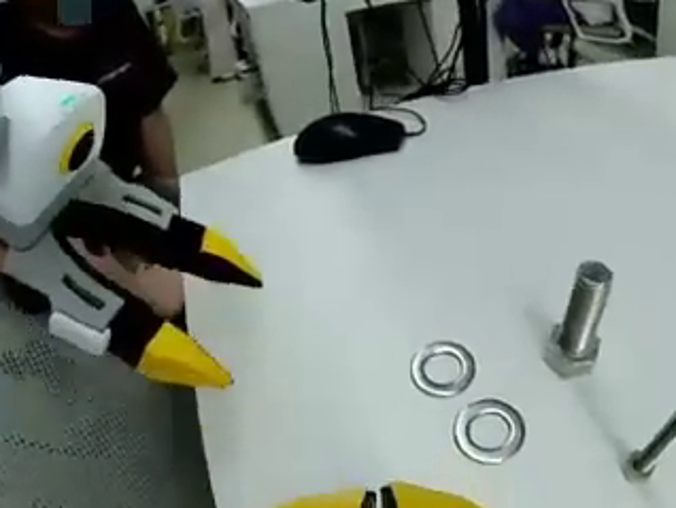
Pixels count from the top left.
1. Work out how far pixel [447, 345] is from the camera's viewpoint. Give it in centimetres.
25.3 cm
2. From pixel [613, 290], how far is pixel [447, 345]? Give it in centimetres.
12.1 cm
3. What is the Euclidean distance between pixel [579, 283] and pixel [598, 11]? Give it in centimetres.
231.0 cm
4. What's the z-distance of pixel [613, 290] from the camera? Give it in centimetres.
25.5 cm
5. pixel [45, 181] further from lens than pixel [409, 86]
no
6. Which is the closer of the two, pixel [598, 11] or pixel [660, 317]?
pixel [660, 317]
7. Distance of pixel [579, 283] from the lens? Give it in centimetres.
18.5 cm
